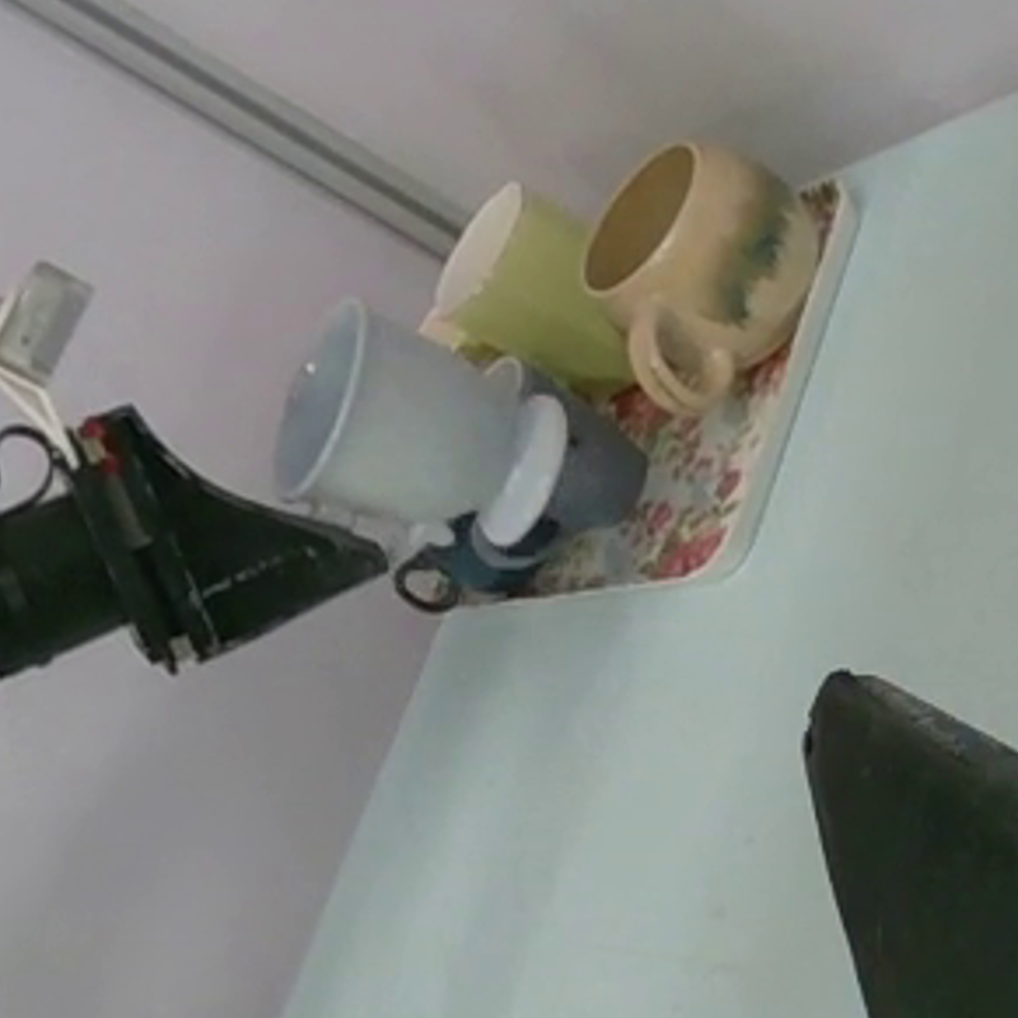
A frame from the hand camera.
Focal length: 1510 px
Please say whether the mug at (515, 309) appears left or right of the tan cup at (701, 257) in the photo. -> left
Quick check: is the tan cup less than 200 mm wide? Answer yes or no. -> yes
